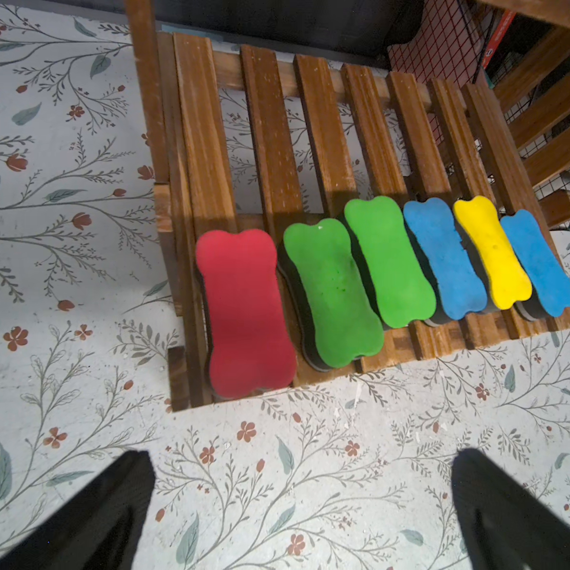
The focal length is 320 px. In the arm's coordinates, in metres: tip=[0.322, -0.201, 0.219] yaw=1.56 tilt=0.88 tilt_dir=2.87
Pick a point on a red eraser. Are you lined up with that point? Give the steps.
Red eraser: at (254, 359)
Going straight down, the gripper lands at: (225, 434)
Error right in the picture ≈ -0.008 m (measured in the arm's xy plane; from this camera angle, the point appears right of the landing spot)
Error up in the picture ≈ 0.034 m
Picture right, in the arm's axes = (cos(yaw), sin(yaw)) = (cos(1.56), sin(1.56)) = (0.011, 1.000)
Picture up, in the arm's axes = (-sin(yaw), cos(yaw)) = (-1.000, 0.011)
Move = error right × picture right + error up × picture up = -0.008 × (0.011, 1.000) + 0.034 × (-1.000, 0.011) = (-0.034, -0.008) m
Target = tip + move = (0.322, -0.201) + (-0.034, -0.008) = (0.288, -0.209) m
Length of the move = √((-0.034)² + (-0.008)²) = 0.035 m
Lined up (within 0.02 m)? 0.035 ≥ 0.02, so no
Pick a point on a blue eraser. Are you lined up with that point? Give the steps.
Blue eraser: at (428, 218)
Going straight down, the gripper lands at: (225, 434)
Error right in the picture ≈ 0.093 m
Error up in the picture ≈ 0.116 m
Picture right, in the arm's axes = (cos(yaw), sin(yaw)) = (cos(1.56), sin(1.56)) = (0.011, 1.000)
Picture up, in the arm's axes = (-sin(yaw), cos(yaw)) = (-1.000, 0.011)
Move = error right × picture right + error up × picture up = 0.093 × (0.011, 1.000) + 0.116 × (-1.000, 0.011) = (-0.115, 0.094) m
Target = tip + move = (0.322, -0.201) + (-0.115, 0.094) = (0.207, -0.107) m
Length of the move = √((-0.115)² + 0.094²) = 0.149 m
Lined up (within 0.02 m)? 0.149 ≥ 0.02, so no
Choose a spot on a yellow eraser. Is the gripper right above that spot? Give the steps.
Yellow eraser: at (508, 283)
Going straight down, the gripper lands at: (225, 434)
Error right in the picture ≈ 0.145 m
Error up in the picture ≈ 0.084 m
Picture right, in the arm's axes = (cos(yaw), sin(yaw)) = (cos(1.56), sin(1.56)) = (0.011, 1.000)
Picture up, in the arm's axes = (-sin(yaw), cos(yaw)) = (-1.000, 0.011)
Move = error right × picture right + error up × picture up = 0.145 × (0.011, 1.000) + 0.084 × (-1.000, 0.011) = (-0.082, 0.146) m
Target = tip + move = (0.322, -0.201) + (-0.082, 0.146) = (0.240, -0.055) m
Length of the move = √((-0.082)² + 0.146²) = 0.167 m
Lined up (within 0.02 m)? 0.167 ≥ 0.02, so no
